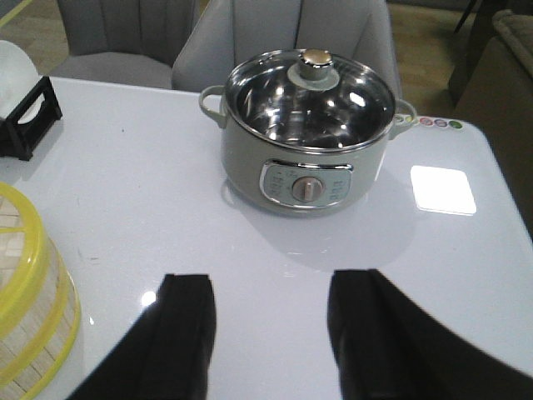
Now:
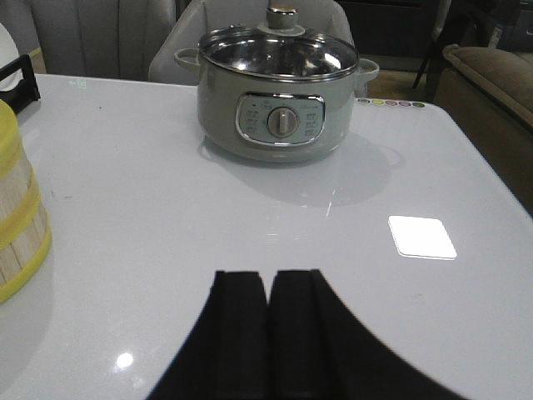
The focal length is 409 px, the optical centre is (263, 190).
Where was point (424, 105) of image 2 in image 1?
[461, 124]
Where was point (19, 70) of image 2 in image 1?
[40, 94]
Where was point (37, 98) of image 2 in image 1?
[60, 117]
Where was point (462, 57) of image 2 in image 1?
[514, 29]
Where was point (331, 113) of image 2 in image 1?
[359, 175]
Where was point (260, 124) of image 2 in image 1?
[284, 189]
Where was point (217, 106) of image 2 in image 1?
[241, 162]
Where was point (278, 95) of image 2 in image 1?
[304, 165]
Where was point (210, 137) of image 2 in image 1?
[233, 183]
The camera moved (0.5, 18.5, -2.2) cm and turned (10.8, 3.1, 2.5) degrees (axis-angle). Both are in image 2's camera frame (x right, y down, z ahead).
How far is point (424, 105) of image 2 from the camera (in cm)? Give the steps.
In image 1: (461, 124)
Lens distortion: small
Without the rotation = (461, 124) rotated by (-10.8, -3.1, -2.5) degrees = (431, 195)
Parallax in y = 195 - 105 = 90 px
Pixels from centre = 195 - 190 = 5 px
Depth = (focal length * move down - pixels from centre * move ahead) / parallax = (409 * 18.5 - 5 * (-2.2)) / 90 = (7566.5 - (-11)) / 90 = 7577.5 / 90 = 84.2 cm
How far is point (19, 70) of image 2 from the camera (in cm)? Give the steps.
In image 1: (40, 94)
Lens distortion: small
Without the rotation = (40, 94) rotated by (-10.8, -3.1, -2.5) degrees = (14, 181)
Parallax in y = 181 - 70 = 111 px
Pixels from centre = 181 - 190 = -9 px
Depth = (focal length * move down - pixels from centre * move ahead) / parallax = (409 * 18.5 - (-9) * (-2.2)) / 111 = (7566.5 - 19.8) / 111 = 7546.7 / 111 = 68.0 cm
